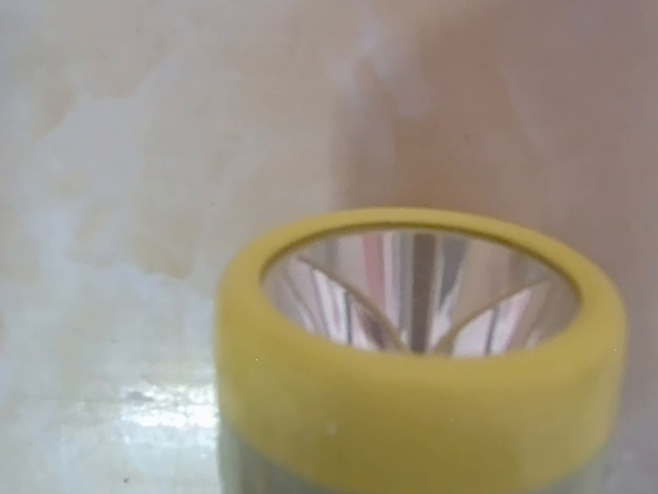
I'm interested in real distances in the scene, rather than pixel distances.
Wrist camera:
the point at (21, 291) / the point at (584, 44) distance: 4.0 inches
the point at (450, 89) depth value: 3.1 inches
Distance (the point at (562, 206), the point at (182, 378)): 2.8 inches
